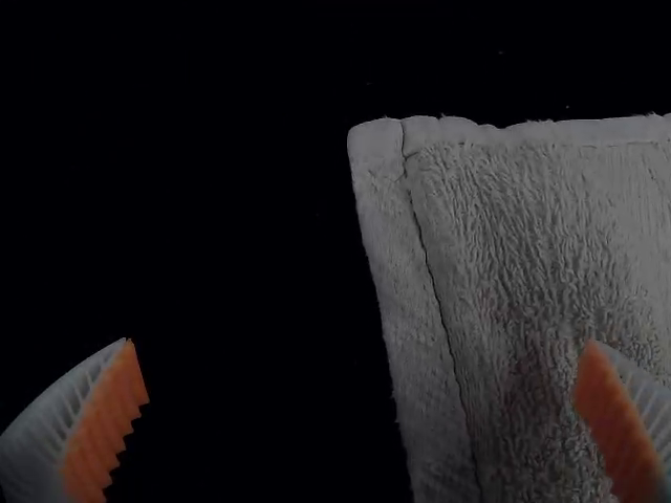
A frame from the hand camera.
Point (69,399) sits 96 mm from the camera.
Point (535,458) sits 118 mm from the camera.
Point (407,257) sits 134 mm from the camera.
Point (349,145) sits 144 mm from the camera.
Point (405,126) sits 145 mm from the camera.
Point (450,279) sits 132 mm from the camera.
